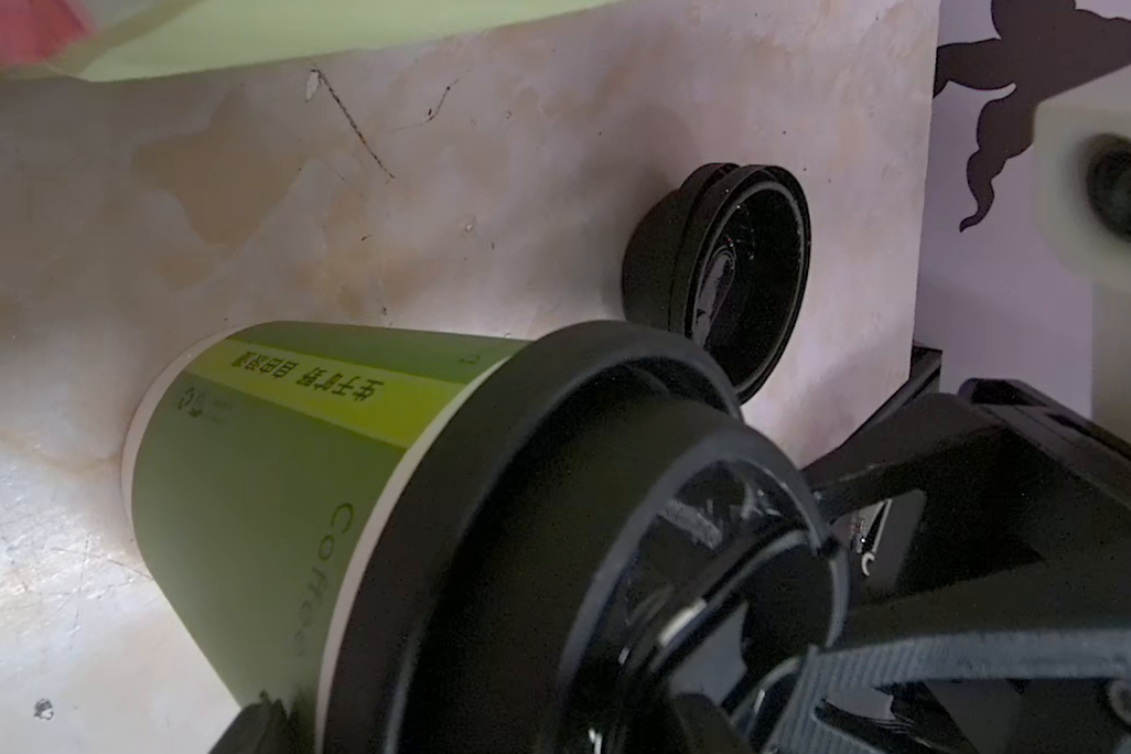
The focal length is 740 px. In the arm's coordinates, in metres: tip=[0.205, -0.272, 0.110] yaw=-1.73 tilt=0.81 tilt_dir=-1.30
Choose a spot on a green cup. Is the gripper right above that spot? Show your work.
Green cup: pixel (283, 431)
Going straight down, the gripper lands at: (462, 753)
Error right in the image ≈ 0.000 m
Error up in the image ≈ 0.030 m
Image right, in the arm's axes = (cos(yaw), sin(yaw)) = (cos(-1.73), sin(-1.73)) = (-0.159, -0.987)
Image up, in the arm's axes = (-sin(yaw), cos(yaw)) = (0.987, -0.159)
Move = error right * image right + error up * image up = 0.000 * (-0.159, -0.987) + 0.030 * (0.987, -0.159) = (0.030, -0.005) m
Goal = tip + move = (0.205, -0.272) + (0.030, -0.005) = (0.235, -0.277) m
Distance to move = sqrt(0.030^2 + (-0.005)^2) = 0.030 m
Lined up (within 0.02 m)? 0.030 >= 0.02, so no
